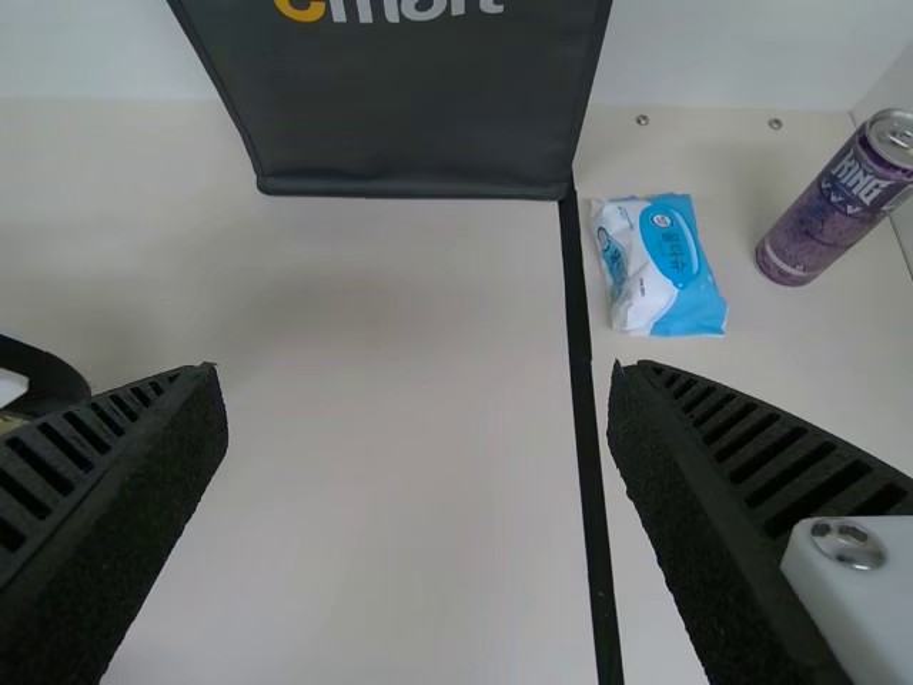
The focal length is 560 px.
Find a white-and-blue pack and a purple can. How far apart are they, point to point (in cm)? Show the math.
White-and-blue pack: at (659, 264), depth ~ 44.5 cm
Purple can: at (835, 209), depth ~ 41.4 cm
Difference across the image ~ 12.7 cm
Depth difference = 44.5 - 41.4 = 3.1 cm
Straight-line distance = sqrt(difference across the image**2 + depth difference**2) = sqrt(12.7**2 + 3.1**2) = 13.1 cm
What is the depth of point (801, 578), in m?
0.061
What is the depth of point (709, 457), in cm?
8.3
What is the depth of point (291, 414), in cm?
44.6
